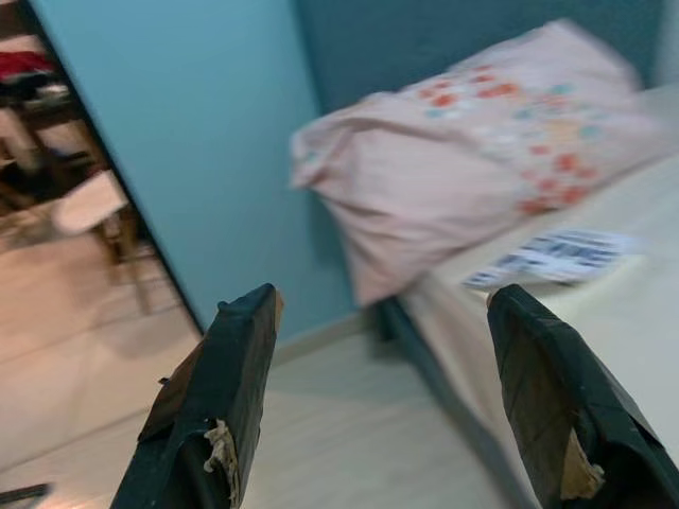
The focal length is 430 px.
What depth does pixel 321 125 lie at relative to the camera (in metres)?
0.787

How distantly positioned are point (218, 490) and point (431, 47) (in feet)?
3.091

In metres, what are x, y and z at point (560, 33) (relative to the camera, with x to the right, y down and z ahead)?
(0.433, -0.428, 0.843)

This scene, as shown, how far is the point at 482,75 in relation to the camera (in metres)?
0.806

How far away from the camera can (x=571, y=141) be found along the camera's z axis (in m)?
0.737

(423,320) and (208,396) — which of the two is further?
(423,320)

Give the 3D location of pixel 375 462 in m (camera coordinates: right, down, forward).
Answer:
(0.074, 0.453, 0.918)

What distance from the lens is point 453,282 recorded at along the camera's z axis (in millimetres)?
671

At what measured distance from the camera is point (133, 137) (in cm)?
84.0

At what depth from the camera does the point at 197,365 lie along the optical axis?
0.072 metres

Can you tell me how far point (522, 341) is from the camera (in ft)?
0.286

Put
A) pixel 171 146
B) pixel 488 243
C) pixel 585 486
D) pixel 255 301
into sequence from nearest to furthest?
pixel 585 486
pixel 255 301
pixel 488 243
pixel 171 146

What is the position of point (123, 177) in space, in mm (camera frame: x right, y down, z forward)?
(-438, -148, 866)

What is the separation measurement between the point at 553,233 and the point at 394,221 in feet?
0.828

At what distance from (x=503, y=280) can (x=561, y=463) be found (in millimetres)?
575

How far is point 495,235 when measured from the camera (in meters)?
0.732

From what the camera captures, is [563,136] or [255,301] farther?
[563,136]

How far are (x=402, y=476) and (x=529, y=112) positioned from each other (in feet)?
2.441

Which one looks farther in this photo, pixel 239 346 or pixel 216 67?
pixel 216 67

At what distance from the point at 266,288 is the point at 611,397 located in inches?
2.72

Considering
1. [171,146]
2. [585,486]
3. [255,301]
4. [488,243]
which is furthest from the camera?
[171,146]

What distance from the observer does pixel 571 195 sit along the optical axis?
0.754 metres
